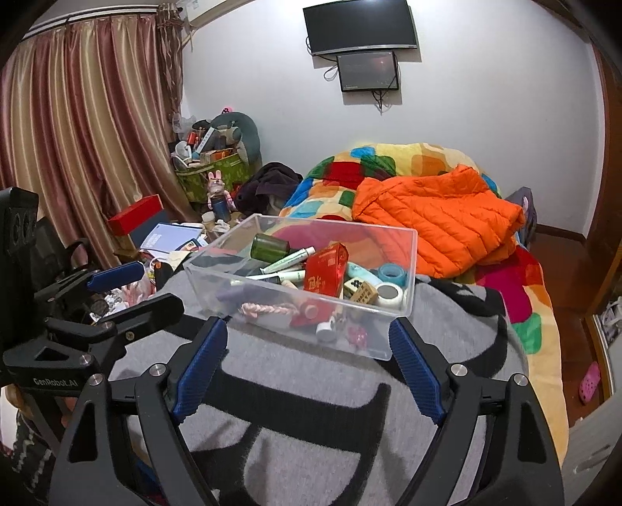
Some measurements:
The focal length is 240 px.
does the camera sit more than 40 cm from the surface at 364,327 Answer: no
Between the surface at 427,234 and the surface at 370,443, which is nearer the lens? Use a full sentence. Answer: Between the surface at 370,443 and the surface at 427,234, the lens is nearest to the surface at 370,443.
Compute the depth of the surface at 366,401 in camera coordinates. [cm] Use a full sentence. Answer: Looking through the camera, the surface at 366,401 is about 18.1 cm away.
